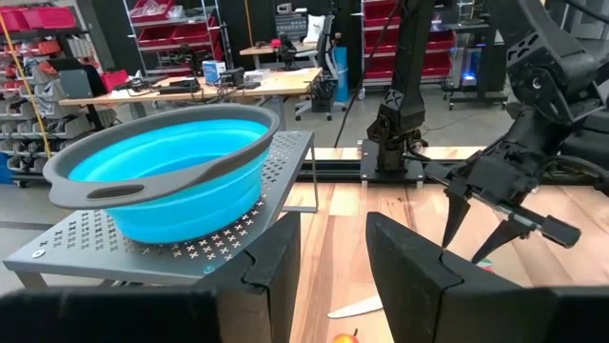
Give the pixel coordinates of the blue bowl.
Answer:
[167, 171]

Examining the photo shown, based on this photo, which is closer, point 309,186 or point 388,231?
point 388,231

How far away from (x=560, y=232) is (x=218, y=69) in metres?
2.17

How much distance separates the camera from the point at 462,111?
343.4cm

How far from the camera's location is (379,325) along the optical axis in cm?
35.3

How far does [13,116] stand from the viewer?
2.44 meters

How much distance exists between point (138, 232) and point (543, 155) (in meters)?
0.42

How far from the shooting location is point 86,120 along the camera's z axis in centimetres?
254.8

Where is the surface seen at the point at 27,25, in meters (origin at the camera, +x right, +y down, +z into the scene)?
(-1.946, -1.037, 2.126)

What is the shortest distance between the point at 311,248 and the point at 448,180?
0.731ft

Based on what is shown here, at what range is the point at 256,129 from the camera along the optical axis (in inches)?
13.18

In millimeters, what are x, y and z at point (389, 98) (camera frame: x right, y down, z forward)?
(152, -140, 568)

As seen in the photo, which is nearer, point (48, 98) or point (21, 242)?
point (21, 242)

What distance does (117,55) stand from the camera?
4668 mm

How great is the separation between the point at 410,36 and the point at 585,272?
1.342 feet

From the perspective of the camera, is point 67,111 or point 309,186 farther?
point 67,111

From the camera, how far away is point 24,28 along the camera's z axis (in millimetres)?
2129

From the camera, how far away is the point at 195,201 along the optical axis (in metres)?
0.23
